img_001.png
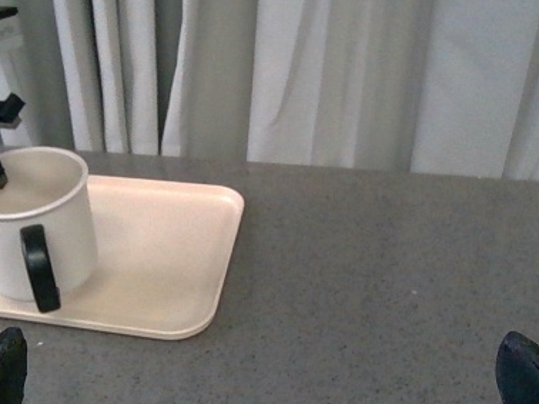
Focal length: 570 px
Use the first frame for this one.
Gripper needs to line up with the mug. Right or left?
left
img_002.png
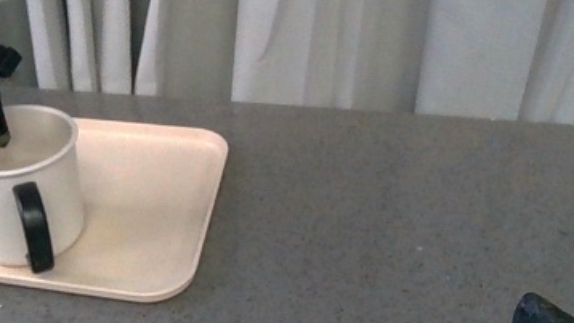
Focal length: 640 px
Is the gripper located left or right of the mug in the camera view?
right
